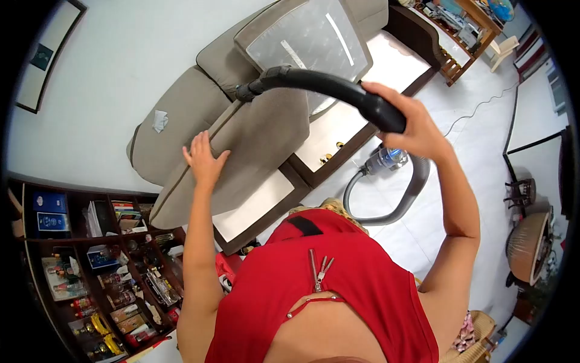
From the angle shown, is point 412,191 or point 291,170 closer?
point 412,191

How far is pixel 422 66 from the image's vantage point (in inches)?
44.26

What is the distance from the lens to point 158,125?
2.844 ft

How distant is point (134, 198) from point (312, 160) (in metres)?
1.595

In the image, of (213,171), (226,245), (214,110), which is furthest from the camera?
(226,245)

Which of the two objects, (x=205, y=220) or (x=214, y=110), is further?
(x=214, y=110)

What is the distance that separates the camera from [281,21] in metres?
0.710

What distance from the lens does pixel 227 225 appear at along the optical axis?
1.278 m

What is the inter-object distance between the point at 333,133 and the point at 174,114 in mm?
1029

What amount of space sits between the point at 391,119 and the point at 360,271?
0.753ft

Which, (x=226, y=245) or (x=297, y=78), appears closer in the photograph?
(x=297, y=78)

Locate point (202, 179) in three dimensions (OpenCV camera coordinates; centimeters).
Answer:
(-23.2, 2.0, 44.8)

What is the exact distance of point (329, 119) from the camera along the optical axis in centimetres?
125.0

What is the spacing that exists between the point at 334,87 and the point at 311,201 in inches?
44.14

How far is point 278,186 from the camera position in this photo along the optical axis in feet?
3.964

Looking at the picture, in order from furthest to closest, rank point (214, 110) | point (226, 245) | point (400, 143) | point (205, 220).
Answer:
1. point (226, 245)
2. point (214, 110)
3. point (205, 220)
4. point (400, 143)

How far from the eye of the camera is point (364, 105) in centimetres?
23.4

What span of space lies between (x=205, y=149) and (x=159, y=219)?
34.4cm

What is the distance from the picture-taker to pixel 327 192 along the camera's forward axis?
133.5 cm

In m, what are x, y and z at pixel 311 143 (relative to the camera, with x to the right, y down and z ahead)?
(0.140, -0.189, 1.253)

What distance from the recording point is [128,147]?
0.885m

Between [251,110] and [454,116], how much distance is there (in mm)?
2037

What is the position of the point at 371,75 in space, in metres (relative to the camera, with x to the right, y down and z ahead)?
(0.624, -0.741, 1.200)
